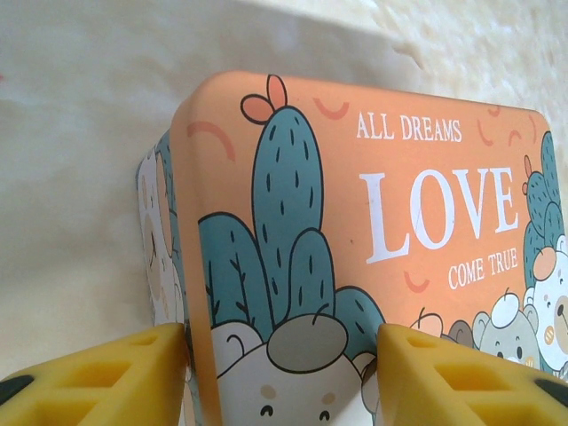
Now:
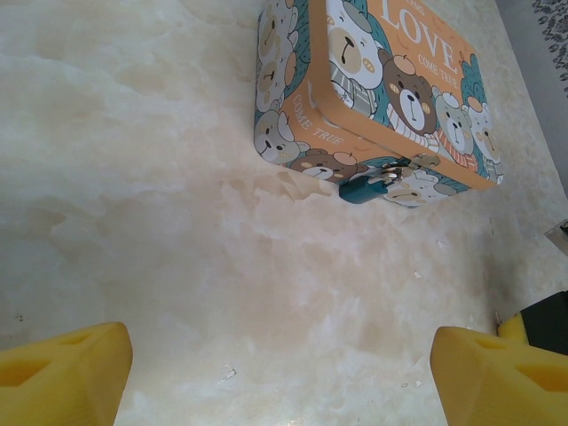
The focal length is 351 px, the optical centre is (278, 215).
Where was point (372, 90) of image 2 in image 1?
out of view
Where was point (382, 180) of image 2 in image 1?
out of view
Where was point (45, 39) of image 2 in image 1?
out of view
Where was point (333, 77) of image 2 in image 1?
out of view
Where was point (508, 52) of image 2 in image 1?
out of view
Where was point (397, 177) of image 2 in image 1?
out of view
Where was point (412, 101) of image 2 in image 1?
out of view
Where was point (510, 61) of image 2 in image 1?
out of view
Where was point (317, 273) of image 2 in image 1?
out of view
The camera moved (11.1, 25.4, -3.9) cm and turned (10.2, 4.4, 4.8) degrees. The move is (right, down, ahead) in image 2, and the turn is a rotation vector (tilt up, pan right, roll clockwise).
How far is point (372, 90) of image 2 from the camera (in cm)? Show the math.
Match in image 1: out of view, so can't triangulate
Depth: about 17.9 cm
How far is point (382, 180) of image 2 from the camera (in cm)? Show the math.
Match in image 1: out of view, so can't triangulate
Depth: about 23.9 cm
